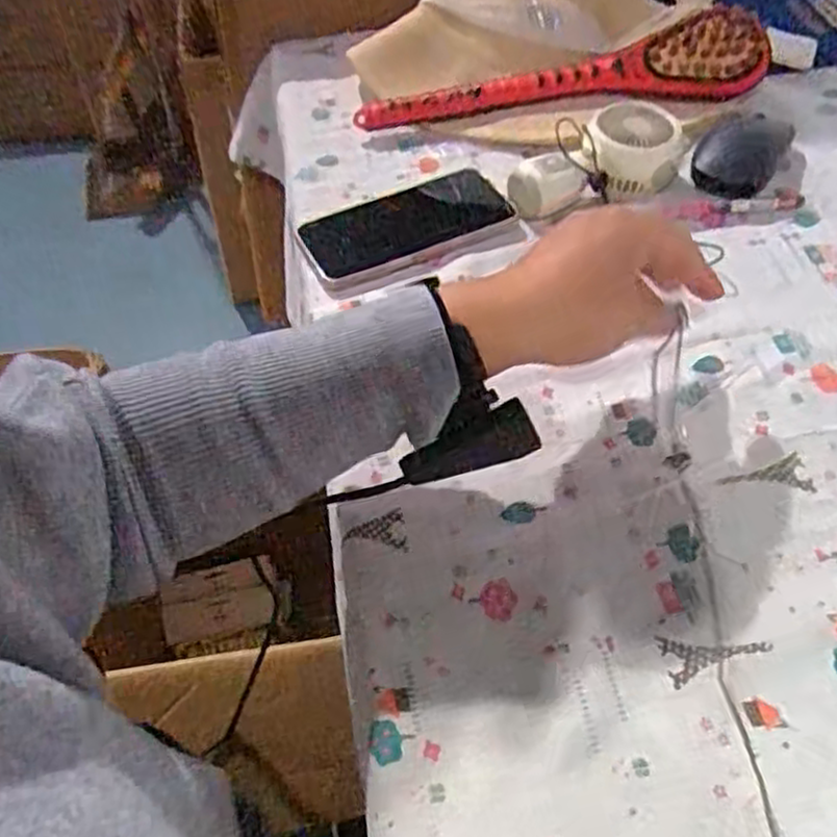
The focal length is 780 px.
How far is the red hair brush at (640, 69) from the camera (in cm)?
64.9
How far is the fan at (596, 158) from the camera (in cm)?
58.7
